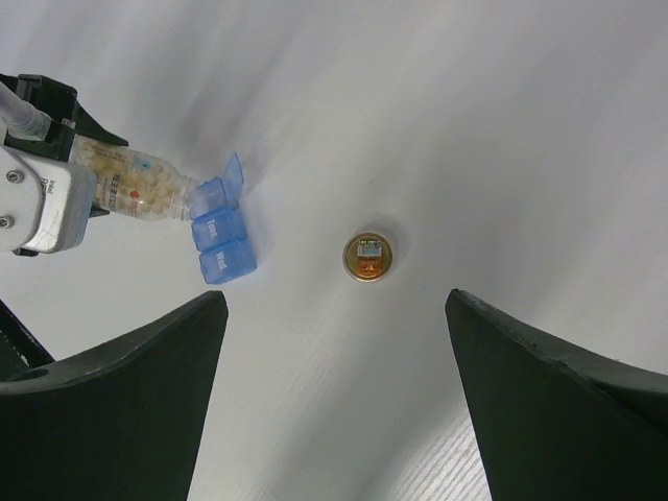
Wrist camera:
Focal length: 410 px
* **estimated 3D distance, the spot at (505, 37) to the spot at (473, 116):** 64 mm
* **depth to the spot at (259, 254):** 345 mm
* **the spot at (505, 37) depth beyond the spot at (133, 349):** 212 mm
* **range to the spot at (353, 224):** 323 mm
